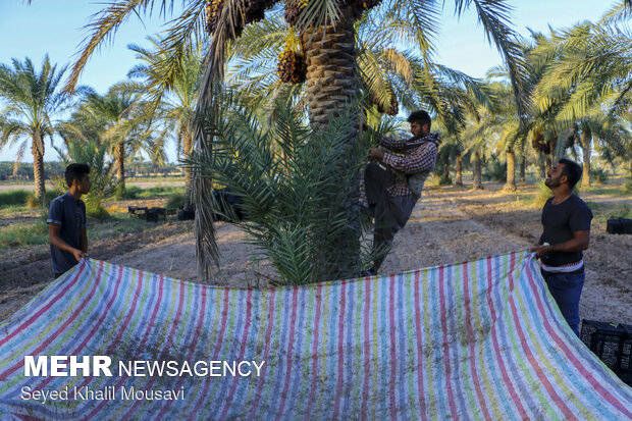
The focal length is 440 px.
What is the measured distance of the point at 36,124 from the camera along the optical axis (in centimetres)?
2205

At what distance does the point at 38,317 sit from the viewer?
298 centimetres

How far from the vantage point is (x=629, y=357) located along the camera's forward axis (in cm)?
344

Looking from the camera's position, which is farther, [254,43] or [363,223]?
[254,43]

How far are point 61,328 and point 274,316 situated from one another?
148 cm

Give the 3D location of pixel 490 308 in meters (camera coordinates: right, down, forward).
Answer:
(1.21, 0.68, 3.03)

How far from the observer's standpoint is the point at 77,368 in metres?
2.92

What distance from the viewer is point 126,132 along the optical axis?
18.5 meters

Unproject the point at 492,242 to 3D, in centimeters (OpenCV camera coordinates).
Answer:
(444, 79, 1095)

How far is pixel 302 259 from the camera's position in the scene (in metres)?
3.98

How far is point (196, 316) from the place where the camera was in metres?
3.33

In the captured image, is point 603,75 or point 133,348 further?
point 603,75

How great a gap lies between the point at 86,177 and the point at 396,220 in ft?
10.2

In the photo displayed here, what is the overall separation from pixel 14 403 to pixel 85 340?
0.58 m

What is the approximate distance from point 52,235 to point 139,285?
3.58 feet

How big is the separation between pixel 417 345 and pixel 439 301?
36 centimetres

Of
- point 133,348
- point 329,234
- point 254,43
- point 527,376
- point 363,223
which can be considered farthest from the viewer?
point 254,43

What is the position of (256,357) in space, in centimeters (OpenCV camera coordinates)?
(-44, 107, 319)

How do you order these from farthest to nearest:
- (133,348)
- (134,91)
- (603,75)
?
(134,91) > (603,75) > (133,348)

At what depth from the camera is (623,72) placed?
12.4 m

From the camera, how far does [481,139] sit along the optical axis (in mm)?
29359

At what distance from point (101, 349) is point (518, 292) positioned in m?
2.94

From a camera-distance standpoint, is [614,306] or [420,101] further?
[420,101]
